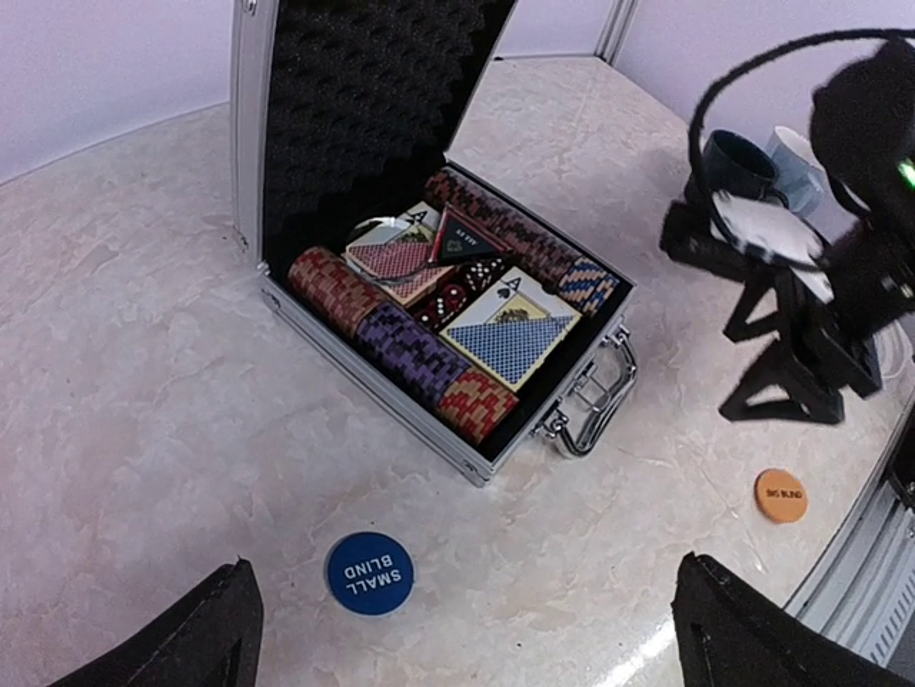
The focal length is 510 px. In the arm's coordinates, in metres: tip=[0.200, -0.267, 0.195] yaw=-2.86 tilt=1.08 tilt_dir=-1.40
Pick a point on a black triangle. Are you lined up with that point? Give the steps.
Black triangle: pixel (462, 242)
Going straight down, the gripper lands at: (397, 634)
Offset right in the image: about 0.034 m
Offset up in the image: about 0.268 m
Image right, in the arm's axes = (cos(yaw), sin(yaw)) = (cos(-2.86), sin(-2.86)) = (-0.961, -0.278)
Image up, in the arm's axes = (-sin(yaw), cos(yaw)) = (0.278, -0.961)
Move = offset right * image right + offset up * image up = 0.034 * (-0.961, -0.278) + 0.268 * (0.278, -0.961) = (0.042, -0.267) m
Target = tip + move = (0.200, -0.267) + (0.042, -0.267) = (0.242, -0.534) m
Length of the move = sqrt(0.042^2 + (-0.267)^2) = 0.270 m
Lined up (within 0.02 m)? 0.270 >= 0.02, so no
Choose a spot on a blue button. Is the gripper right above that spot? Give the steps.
Blue button: pixel (369, 568)
Going straight down, the gripper lands at: (397, 634)
Offset right in the image: about -0.016 m
Offset up in the image: about 0.037 m
Image right, in the arm's axes = (cos(yaw), sin(yaw)) = (cos(-2.86), sin(-2.86)) = (-0.961, -0.278)
Image up, in the arm's axes = (-sin(yaw), cos(yaw)) = (0.278, -0.961)
Move = offset right * image right + offset up * image up = -0.016 * (-0.961, -0.278) + 0.037 * (0.278, -0.961) = (0.026, -0.031) m
Target = tip + move = (0.200, -0.267) + (0.026, -0.031) = (0.226, -0.298) m
Length of the move = sqrt(0.026^2 + (-0.031)^2) = 0.040 m
Lined up (within 0.02 m)? 0.040 >= 0.02, so no
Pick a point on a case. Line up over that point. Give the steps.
Case: pixel (353, 89)
Going straight down, the gripper lands at: (397, 634)
Offset right in the image: about -0.054 m
Offset up in the image: about 0.270 m
Image right, in the arm's axes = (cos(yaw), sin(yaw)) = (cos(-2.86), sin(-2.86)) = (-0.961, -0.278)
Image up, in the arm's axes = (-sin(yaw), cos(yaw)) = (0.278, -0.961)
Move = offset right * image right + offset up * image up = -0.054 * (-0.961, -0.278) + 0.270 * (0.278, -0.961) = (0.127, -0.244) m
Target = tip + move = (0.200, -0.267) + (0.127, -0.244) = (0.327, -0.511) m
Length of the move = sqrt(0.127^2 + (-0.244)^2) = 0.275 m
Lined up already (within 0.02 m)? 0.275 >= 0.02, so no
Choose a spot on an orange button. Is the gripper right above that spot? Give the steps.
Orange button: pixel (779, 493)
Going straight down, the gripper lands at: (397, 634)
Offset right in the image: about 0.293 m
Offset up in the image: about 0.081 m
Image right, in the arm's axes = (cos(yaw), sin(yaw)) = (cos(-2.86), sin(-2.86)) = (-0.961, -0.278)
Image up, in the arm's axes = (-sin(yaw), cos(yaw)) = (0.278, -0.961)
Move = offset right * image right + offset up * image up = 0.293 * (-0.961, -0.278) + 0.081 * (0.278, -0.961) = (-0.259, -0.159) m
Target = tip + move = (0.200, -0.267) + (-0.259, -0.159) = (-0.059, -0.426) m
Length of the move = sqrt((-0.259)^2 + (-0.159)^2) = 0.304 m
Lined up (within 0.02 m)? 0.304 >= 0.02, so no
